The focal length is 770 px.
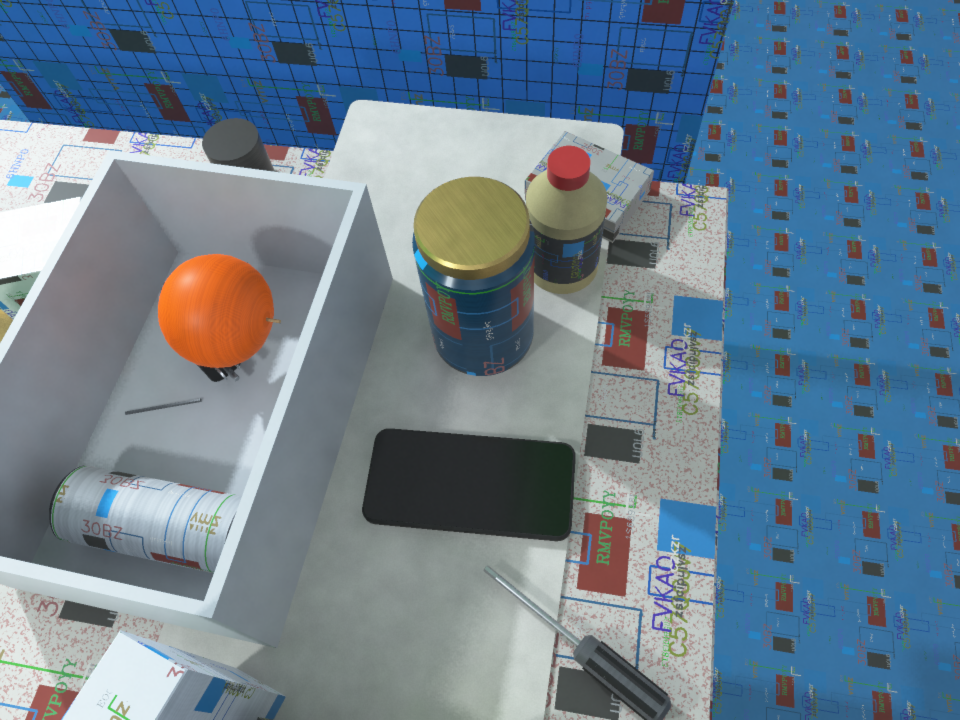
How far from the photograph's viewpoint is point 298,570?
531mm

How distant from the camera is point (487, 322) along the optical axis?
52.2 cm

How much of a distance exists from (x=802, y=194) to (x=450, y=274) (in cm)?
147.5

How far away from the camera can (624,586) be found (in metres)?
0.522

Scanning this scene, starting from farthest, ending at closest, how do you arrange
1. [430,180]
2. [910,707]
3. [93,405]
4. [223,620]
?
[910,707] > [430,180] > [93,405] > [223,620]

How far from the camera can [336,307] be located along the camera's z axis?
1.711ft

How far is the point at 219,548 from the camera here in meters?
0.495

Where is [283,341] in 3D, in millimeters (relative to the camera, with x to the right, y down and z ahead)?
(-159, -15, 621)

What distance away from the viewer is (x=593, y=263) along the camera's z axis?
61.0cm

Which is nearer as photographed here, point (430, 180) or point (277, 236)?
point (277, 236)

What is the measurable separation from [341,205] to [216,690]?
1.075 ft

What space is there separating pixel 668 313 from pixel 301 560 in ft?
1.112

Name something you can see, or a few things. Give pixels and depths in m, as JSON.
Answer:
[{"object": "bottle", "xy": [566, 221], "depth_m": 0.552}, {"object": "phone", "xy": [471, 484], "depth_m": 0.551}]

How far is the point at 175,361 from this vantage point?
618 millimetres

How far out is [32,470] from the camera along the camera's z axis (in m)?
0.534

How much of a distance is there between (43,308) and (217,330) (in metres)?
0.121

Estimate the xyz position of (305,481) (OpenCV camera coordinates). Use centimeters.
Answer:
(-11.7, 8.2, 51.6)

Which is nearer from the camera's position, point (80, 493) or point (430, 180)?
point (80, 493)
